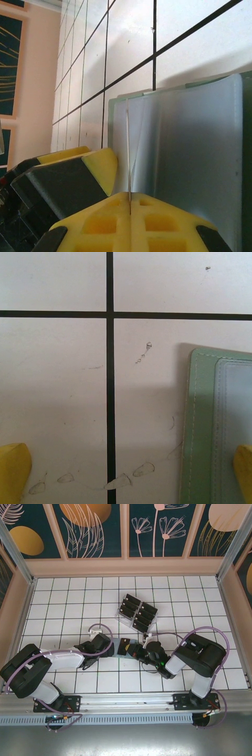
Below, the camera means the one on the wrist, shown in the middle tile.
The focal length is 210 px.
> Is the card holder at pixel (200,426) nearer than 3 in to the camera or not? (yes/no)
No.
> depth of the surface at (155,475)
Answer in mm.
~97 mm.
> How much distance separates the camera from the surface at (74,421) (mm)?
~100 mm.
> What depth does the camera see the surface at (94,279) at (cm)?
~11.6 cm.
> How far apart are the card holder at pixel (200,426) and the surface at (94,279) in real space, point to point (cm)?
~9.6 cm.
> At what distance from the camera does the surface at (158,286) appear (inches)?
~4.6 in.
